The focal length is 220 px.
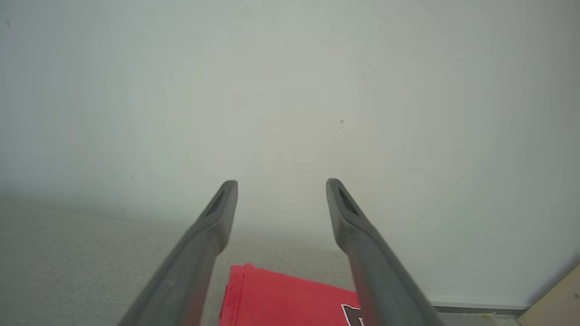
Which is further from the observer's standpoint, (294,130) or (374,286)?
(294,130)

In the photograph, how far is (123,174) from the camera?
437 millimetres

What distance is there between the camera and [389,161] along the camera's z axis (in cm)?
45.9

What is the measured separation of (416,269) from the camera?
1.925ft

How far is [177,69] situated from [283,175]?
26.4cm

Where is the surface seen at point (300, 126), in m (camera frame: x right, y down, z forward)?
(0.020, -0.101, 0.419)

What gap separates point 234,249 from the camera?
35.4cm

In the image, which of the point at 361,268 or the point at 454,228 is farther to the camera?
the point at 454,228

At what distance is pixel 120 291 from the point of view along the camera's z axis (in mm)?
246

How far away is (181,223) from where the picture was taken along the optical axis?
0.490m

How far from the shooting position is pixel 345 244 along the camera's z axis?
8.6 centimetres

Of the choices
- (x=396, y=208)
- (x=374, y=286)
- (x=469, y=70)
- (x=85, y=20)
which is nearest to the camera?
(x=374, y=286)

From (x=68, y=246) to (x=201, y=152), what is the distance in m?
0.239

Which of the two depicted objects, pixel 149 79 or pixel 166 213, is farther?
pixel 166 213

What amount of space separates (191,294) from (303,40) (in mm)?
402

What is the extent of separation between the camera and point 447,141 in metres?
0.451

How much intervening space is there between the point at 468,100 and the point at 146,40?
0.584 metres

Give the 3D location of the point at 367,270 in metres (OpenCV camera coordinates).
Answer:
(0.024, 0.028, 0.069)

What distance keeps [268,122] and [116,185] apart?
1.106 ft

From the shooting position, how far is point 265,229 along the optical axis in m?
0.508

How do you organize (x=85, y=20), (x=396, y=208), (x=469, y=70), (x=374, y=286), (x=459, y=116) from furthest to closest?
(x=396, y=208), (x=459, y=116), (x=469, y=70), (x=85, y=20), (x=374, y=286)

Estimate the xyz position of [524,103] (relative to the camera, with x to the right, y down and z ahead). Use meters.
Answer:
(0.476, -0.155, 0.427)

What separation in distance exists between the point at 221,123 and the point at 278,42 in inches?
6.64
